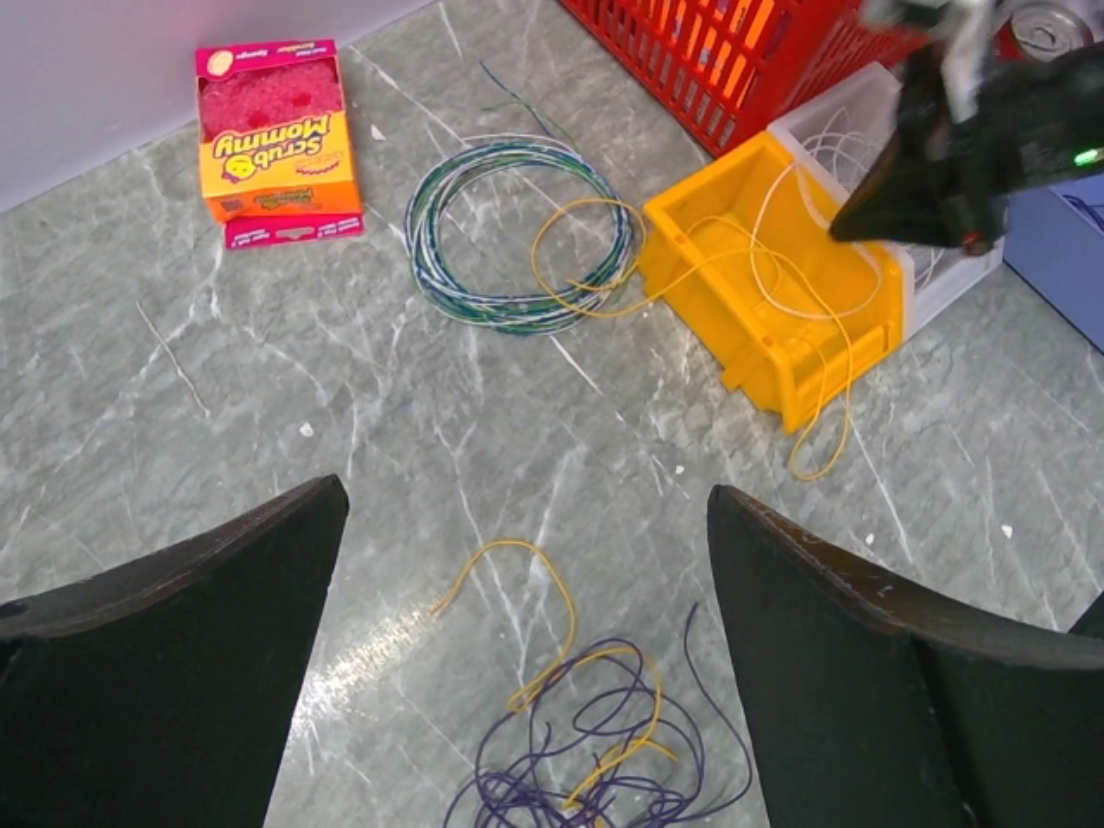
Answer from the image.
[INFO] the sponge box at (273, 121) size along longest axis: 15.2 cm
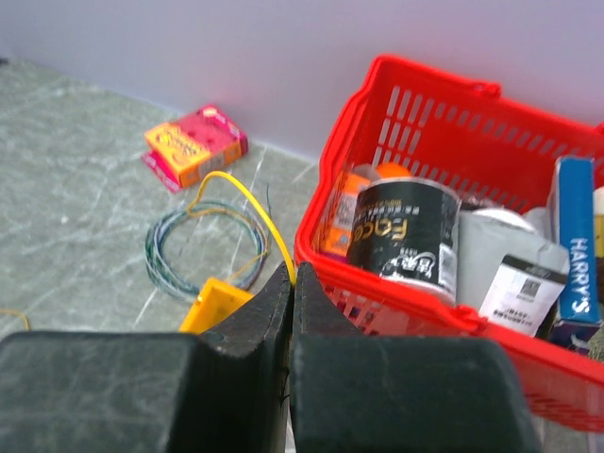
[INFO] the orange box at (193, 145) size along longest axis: 16.0 cm
